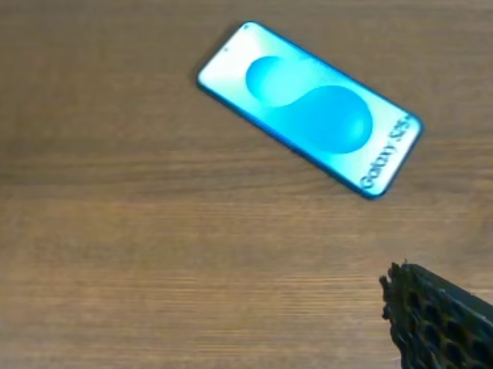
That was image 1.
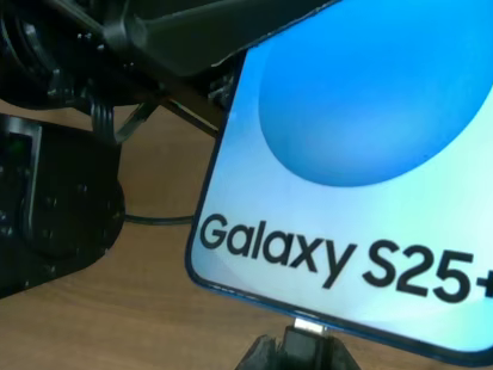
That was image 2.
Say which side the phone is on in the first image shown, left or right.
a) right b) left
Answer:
a
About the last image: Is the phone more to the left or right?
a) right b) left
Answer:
a
